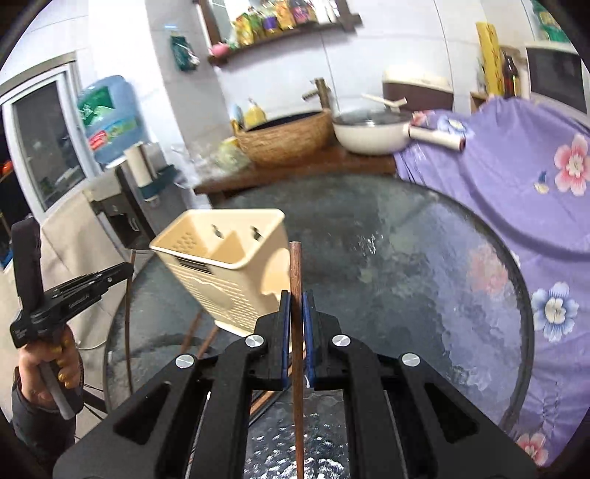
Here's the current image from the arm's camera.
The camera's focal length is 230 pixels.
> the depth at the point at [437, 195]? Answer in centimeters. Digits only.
42.8
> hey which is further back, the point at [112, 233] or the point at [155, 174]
point at [112, 233]
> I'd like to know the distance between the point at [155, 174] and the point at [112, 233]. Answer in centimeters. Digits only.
47.6
